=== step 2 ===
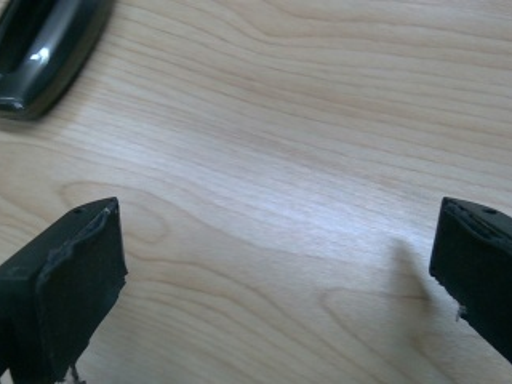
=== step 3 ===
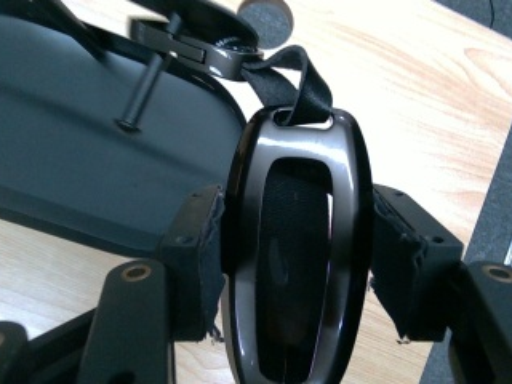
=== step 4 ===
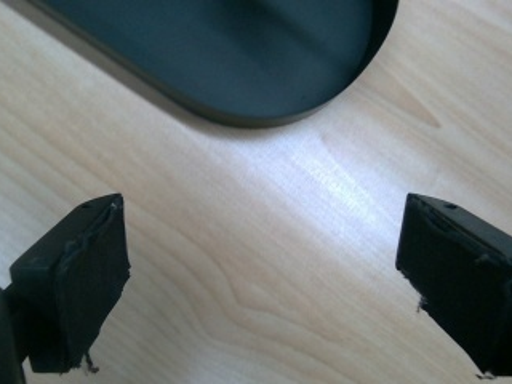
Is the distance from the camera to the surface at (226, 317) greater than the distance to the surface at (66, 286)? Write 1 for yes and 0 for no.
1
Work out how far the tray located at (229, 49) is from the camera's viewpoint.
It's about 8.3 inches away.
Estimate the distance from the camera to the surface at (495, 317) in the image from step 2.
The depth is 2.8 inches.
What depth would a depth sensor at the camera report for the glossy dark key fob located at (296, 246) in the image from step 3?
Looks like 3.6 inches.
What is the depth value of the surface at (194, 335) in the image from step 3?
About 3.0 inches from the camera.
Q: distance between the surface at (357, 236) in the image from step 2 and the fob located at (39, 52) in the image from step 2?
Close to 5.4 inches.
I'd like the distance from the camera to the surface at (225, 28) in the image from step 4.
Its depth is about 8.3 inches.
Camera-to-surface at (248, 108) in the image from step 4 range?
Looks like 8.2 inches.
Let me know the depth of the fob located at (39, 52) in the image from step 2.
Roughly 5.2 inches.
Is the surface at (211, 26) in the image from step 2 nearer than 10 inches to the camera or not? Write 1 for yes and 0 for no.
1
